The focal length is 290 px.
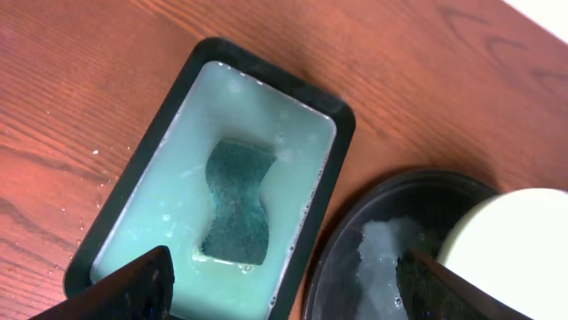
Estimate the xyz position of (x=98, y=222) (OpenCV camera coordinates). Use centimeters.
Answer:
(-16.8, 5.6, 25.6)

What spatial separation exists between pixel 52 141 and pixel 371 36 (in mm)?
394

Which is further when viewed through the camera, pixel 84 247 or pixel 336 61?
pixel 336 61

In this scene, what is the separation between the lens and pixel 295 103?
1.113ft

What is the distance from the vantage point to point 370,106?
37.6cm

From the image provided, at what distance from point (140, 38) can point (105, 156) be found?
0.134 m

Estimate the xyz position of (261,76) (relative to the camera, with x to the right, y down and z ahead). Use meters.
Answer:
(-0.028, -0.094, 0.326)

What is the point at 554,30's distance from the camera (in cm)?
50.2

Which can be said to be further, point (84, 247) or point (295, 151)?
point (295, 151)

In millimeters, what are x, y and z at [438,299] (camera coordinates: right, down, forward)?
(39, 35, 72)

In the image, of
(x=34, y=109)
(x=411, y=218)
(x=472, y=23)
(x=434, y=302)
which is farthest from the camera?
(x=472, y=23)

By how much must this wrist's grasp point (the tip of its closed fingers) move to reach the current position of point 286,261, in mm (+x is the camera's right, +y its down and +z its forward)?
(1, 74, 211)

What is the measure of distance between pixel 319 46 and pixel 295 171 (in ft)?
0.551

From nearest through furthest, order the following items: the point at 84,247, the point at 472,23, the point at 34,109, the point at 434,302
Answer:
the point at 434,302 < the point at 84,247 < the point at 34,109 < the point at 472,23

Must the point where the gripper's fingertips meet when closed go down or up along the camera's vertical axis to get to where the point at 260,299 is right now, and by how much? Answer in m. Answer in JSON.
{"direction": "down", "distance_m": 0.107}

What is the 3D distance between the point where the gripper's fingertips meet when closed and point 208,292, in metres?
0.221

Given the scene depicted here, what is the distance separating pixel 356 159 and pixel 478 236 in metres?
0.150

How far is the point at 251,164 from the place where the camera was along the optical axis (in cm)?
29.2

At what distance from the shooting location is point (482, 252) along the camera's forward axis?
0.965 feet

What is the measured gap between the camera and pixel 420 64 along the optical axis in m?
0.412

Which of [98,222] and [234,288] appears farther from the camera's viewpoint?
[234,288]

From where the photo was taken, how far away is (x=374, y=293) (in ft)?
1.077

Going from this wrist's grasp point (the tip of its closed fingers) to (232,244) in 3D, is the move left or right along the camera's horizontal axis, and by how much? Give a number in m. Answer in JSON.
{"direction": "left", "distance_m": 0.050}

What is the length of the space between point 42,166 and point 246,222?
19.7cm

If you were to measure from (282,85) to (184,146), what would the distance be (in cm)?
12.7

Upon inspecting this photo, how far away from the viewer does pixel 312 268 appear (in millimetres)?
313

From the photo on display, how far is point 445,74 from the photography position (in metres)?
0.422
